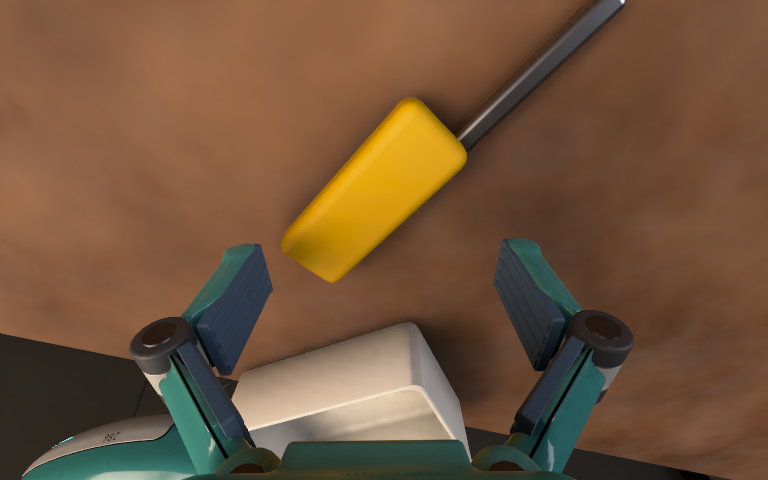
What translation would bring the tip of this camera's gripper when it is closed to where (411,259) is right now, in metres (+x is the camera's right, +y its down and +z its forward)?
(0.016, 0.000, 0.036)

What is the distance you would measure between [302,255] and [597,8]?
143 millimetres

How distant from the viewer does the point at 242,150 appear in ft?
0.457

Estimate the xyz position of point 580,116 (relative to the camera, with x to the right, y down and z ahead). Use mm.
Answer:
(81, -51, 132)

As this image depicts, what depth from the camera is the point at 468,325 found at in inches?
7.86

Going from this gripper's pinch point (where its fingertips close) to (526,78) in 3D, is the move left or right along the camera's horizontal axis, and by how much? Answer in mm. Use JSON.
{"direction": "right", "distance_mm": 53}

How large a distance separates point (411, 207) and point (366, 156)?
2.8 centimetres

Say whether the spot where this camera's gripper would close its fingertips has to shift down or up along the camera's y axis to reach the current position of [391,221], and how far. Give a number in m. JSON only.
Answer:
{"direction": "up", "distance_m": 0.018}

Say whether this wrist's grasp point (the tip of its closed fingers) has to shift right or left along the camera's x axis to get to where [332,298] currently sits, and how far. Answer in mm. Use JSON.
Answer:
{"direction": "left", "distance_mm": 29}

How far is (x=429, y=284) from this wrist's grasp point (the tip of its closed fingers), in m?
0.055

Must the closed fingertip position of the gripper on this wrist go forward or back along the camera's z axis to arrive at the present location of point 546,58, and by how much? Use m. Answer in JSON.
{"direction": "back", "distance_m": 0.022}

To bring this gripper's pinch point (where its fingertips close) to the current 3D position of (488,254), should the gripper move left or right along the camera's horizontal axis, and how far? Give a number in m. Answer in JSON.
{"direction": "right", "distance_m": 0.056}

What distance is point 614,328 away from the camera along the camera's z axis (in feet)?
0.284

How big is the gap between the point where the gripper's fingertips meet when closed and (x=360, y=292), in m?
0.054

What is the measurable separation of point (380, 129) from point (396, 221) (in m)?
0.038

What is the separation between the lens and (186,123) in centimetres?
13.3

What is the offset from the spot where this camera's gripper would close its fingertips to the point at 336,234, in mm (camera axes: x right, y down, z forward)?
(-20, -13, 6)

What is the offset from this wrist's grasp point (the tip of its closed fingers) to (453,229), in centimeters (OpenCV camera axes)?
(3.6, -1.5, 2.6)

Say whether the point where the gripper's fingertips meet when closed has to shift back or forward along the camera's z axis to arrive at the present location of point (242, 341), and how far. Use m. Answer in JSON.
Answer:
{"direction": "back", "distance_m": 0.023}

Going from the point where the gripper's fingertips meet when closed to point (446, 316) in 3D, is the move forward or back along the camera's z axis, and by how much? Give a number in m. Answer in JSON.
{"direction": "forward", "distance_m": 0.059}
